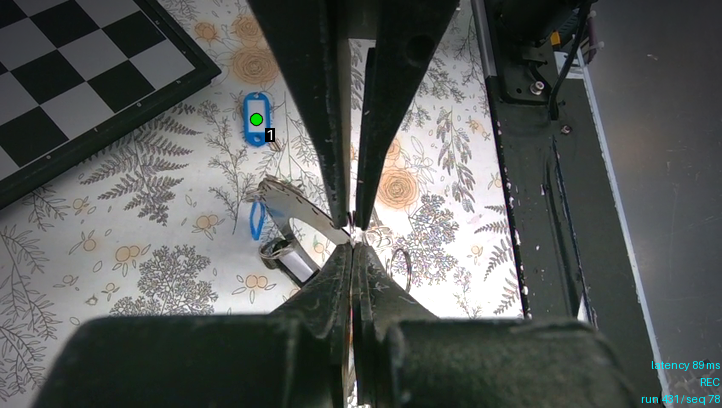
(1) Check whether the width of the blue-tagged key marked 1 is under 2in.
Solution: Yep.
